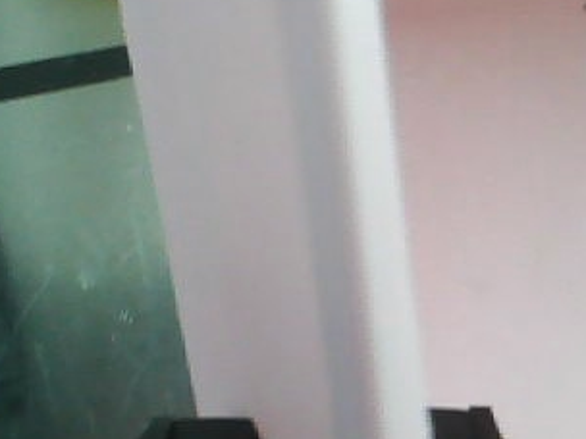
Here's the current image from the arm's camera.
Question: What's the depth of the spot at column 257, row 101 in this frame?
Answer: 9.6 centimetres

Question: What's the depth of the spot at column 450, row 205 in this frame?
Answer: 18.9 centimetres

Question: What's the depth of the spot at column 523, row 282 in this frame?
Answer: 19.1 centimetres

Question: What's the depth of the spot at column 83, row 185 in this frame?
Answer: 35.4 centimetres

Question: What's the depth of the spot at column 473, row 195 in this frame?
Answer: 19.0 centimetres

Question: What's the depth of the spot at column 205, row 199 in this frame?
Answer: 13.0 centimetres

